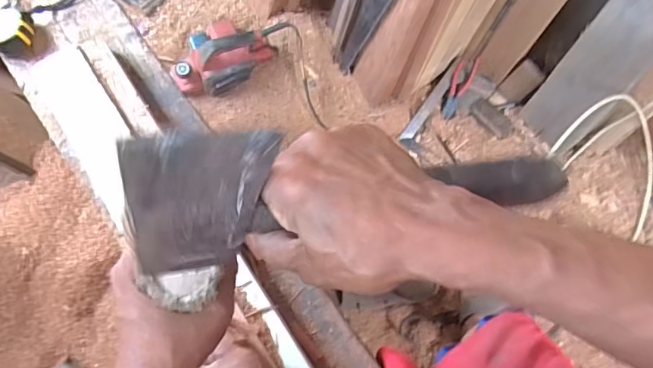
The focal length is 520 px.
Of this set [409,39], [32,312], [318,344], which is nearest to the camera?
[318,344]

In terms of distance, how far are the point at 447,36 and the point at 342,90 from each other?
0.284m

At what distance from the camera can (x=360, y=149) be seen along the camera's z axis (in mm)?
294

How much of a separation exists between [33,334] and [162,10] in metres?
0.871

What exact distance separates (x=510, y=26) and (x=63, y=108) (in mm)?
972

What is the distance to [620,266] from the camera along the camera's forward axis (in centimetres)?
26.8

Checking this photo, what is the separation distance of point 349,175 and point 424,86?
3.528 feet

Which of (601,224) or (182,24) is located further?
(182,24)

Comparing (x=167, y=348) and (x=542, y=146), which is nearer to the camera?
(x=167, y=348)

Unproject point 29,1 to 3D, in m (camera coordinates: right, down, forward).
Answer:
(-0.447, -0.273, 0.781)

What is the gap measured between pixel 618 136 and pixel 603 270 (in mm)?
1122

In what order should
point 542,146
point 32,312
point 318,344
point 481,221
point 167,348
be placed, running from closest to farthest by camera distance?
point 481,221
point 167,348
point 318,344
point 32,312
point 542,146

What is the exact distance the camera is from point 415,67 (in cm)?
122.8

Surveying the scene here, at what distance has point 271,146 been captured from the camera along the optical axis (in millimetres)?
250

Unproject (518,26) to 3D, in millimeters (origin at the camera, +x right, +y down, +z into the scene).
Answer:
(446, -364, 1213)

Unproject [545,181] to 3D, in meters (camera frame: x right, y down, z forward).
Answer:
(0.167, -0.002, 0.397)

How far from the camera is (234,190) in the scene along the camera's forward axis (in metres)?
0.265

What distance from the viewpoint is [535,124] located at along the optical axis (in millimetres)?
1267

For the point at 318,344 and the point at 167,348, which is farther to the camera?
the point at 318,344

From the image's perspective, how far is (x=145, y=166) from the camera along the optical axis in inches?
9.15

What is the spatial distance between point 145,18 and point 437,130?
2.646ft

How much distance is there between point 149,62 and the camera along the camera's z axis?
0.749 meters

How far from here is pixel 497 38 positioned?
1.245 metres
